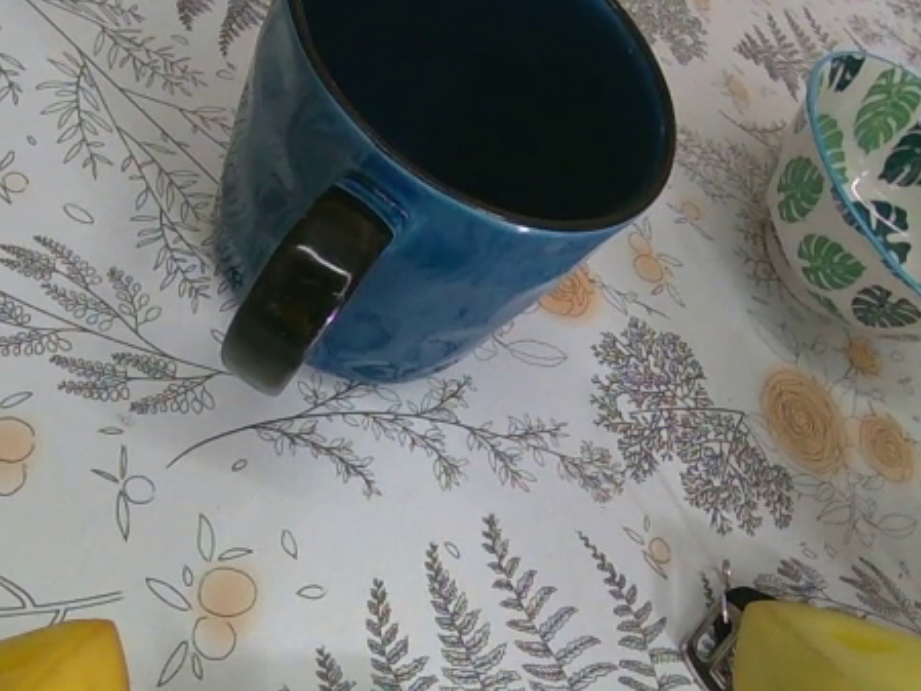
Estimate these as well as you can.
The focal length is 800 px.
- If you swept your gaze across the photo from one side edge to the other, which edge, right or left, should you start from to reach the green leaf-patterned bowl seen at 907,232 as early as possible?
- right
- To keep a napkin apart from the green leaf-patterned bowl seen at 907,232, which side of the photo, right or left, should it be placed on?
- left
